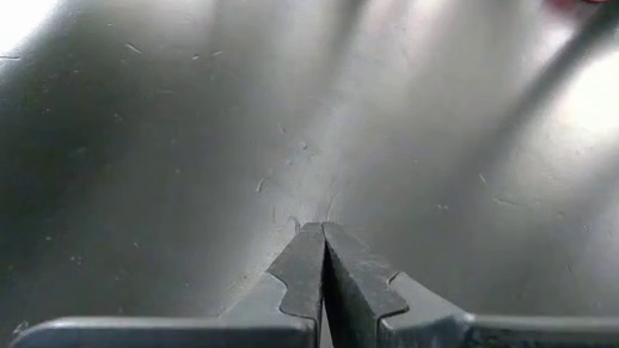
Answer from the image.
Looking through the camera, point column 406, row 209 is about 9.1 in away.
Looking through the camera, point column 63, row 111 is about 8.2 in away.
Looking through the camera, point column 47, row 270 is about 6.4 in away.
